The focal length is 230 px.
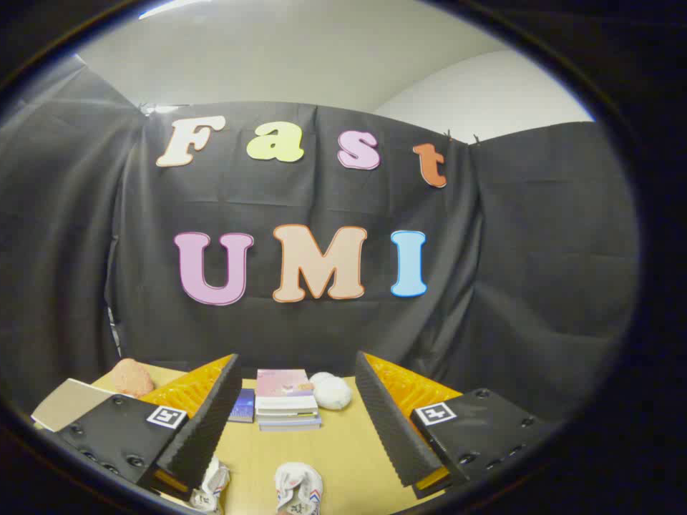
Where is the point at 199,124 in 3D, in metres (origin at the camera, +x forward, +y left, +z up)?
(0.752, 0.613, 0.719)

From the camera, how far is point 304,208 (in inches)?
34.95

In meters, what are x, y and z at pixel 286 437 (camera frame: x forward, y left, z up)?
(0.411, 0.116, -0.523)

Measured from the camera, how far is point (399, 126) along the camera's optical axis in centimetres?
105.4

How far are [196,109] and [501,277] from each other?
170.1cm

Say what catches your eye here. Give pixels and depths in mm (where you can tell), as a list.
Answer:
- white soft ball (332,392): 557 mm
- wooden table (340,443)

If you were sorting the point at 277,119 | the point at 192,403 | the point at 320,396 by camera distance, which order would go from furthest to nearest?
1. the point at 277,119
2. the point at 320,396
3. the point at 192,403

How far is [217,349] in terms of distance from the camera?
2.524 feet

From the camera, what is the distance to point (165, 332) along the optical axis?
0.699 m

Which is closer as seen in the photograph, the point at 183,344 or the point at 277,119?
the point at 183,344

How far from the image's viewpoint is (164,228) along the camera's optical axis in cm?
71.7

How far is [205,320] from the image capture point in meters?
0.763

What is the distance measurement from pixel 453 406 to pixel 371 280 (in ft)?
2.934

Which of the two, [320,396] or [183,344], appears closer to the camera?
[320,396]

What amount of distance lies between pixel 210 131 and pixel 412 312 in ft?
4.225

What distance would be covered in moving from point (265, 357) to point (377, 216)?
2.666 ft

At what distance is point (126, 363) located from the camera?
410 mm

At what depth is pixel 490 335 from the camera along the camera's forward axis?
871 millimetres
